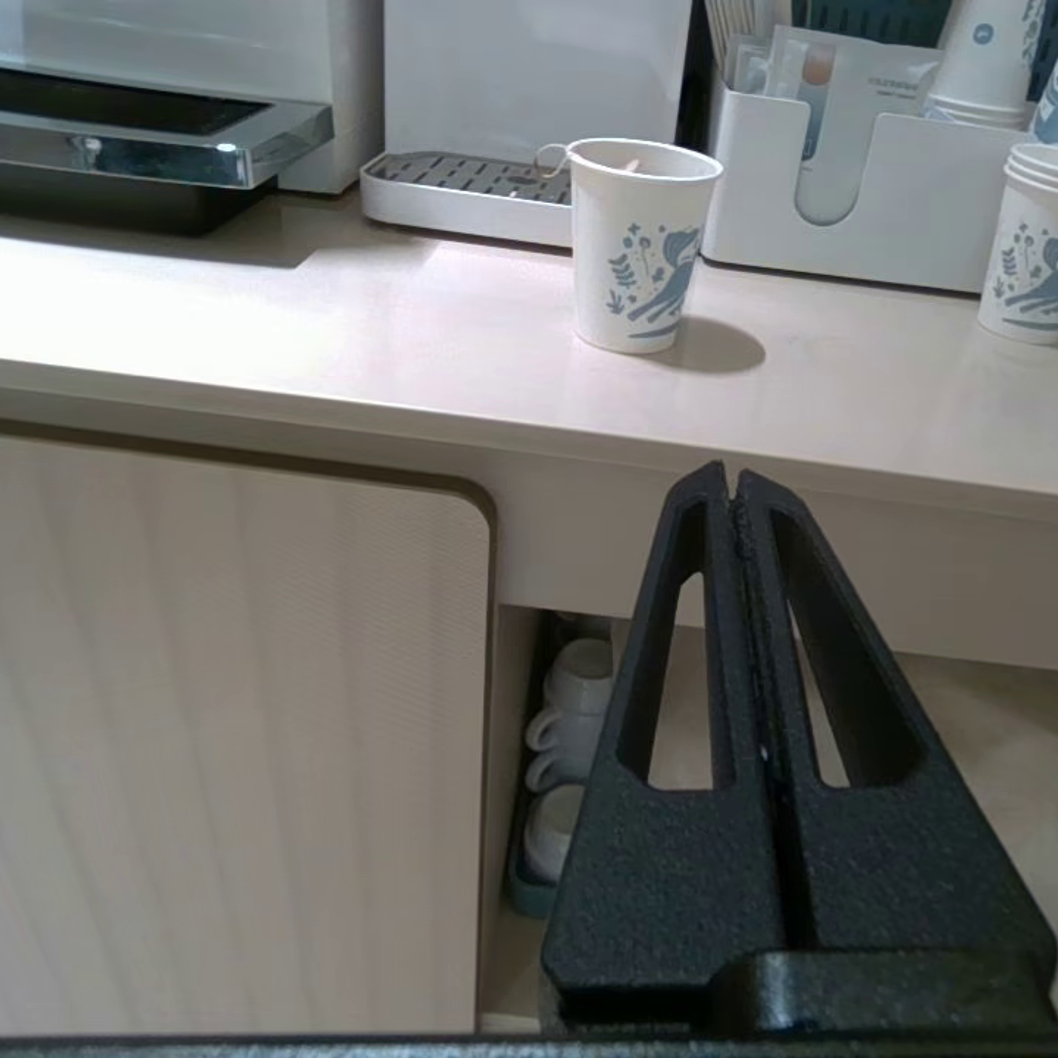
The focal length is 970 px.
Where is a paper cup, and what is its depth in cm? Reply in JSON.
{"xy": [638, 181], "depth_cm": 42.8}
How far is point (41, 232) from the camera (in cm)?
52.3
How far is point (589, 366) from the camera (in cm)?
46.8
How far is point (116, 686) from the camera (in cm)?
50.0
